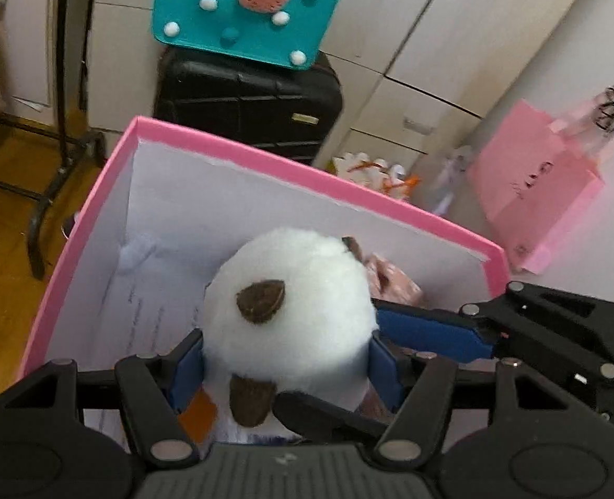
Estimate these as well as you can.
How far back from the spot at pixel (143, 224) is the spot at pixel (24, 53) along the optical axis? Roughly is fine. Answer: Around 57 cm deeper.
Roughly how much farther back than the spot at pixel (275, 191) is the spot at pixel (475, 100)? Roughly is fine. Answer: Looks like 78 cm.
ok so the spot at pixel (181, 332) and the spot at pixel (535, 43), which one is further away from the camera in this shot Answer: Probably the spot at pixel (535, 43).
